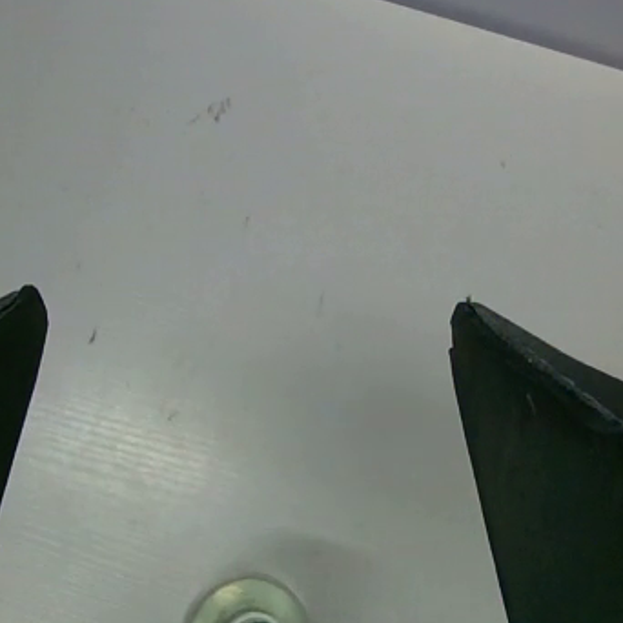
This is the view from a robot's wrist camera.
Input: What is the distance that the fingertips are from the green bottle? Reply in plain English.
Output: Approximately 8.1 inches.
